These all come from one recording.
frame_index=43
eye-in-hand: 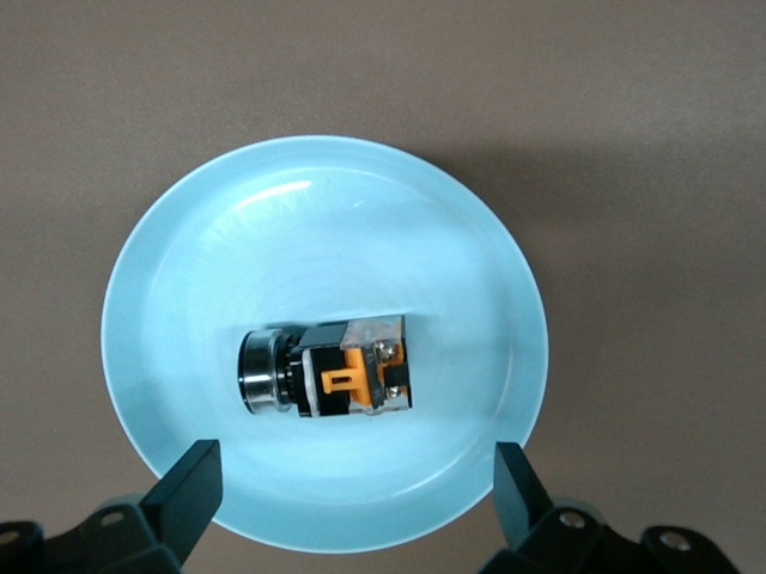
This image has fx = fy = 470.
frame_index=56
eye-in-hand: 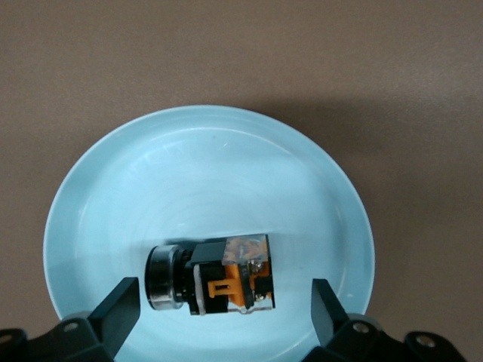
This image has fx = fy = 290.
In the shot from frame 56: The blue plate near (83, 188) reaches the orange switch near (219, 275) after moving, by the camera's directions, 75 millimeters to the right, 43 millimeters down and 12 millimeters back.
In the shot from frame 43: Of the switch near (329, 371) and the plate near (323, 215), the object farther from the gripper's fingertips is the plate.
